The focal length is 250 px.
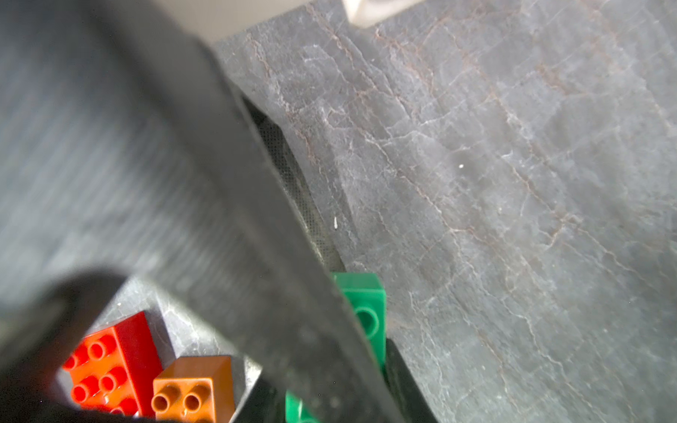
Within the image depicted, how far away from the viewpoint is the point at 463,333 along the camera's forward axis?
13.5 centimetres

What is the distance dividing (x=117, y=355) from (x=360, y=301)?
13.8 centimetres

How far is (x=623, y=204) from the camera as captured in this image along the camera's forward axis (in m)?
0.13

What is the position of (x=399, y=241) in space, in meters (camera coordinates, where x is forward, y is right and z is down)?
(0.136, 0.033, 0.015)

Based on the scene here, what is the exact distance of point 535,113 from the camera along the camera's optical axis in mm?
130

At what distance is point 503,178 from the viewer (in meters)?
0.13

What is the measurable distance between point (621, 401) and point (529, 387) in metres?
0.05

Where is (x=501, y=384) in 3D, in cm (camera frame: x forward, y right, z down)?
(13.5, 8.6, 8.5)

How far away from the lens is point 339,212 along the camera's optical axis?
0.14 metres

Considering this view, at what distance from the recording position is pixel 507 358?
13.4cm

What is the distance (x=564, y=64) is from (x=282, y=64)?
14.6 centimetres

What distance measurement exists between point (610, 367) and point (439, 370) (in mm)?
86

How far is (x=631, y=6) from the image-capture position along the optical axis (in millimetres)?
127

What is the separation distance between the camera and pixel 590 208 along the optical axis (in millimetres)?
130

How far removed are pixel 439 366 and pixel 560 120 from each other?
135mm

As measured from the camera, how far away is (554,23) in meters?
0.13

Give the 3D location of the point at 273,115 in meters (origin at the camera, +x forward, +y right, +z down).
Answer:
(0.138, -0.036, -0.050)

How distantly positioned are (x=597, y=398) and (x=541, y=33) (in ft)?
0.58
